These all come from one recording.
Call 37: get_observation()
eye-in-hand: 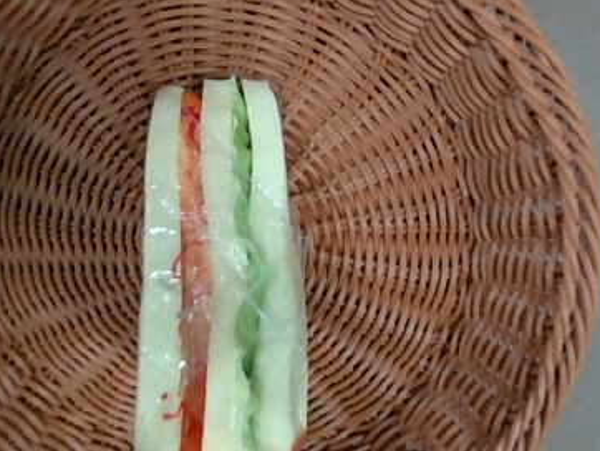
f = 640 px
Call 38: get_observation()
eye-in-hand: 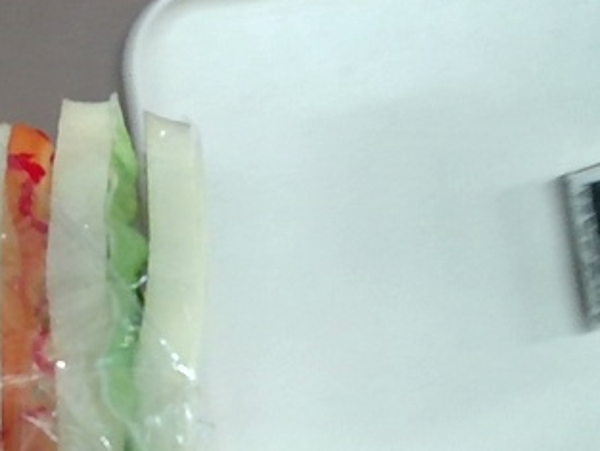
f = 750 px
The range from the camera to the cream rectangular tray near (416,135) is 34.0 cm.
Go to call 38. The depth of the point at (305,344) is 34.4 cm.
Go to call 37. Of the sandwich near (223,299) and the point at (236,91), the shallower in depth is the sandwich near (223,299).
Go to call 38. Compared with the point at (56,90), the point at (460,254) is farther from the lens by 4.7 cm.
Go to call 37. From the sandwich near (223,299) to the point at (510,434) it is 12.8 cm.
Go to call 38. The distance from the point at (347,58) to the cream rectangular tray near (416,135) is 4.6 cm.
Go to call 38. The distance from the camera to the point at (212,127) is 32.0 cm.
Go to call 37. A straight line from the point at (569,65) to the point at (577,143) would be 6.8 cm long.
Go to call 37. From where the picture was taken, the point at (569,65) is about 27.6 cm away.
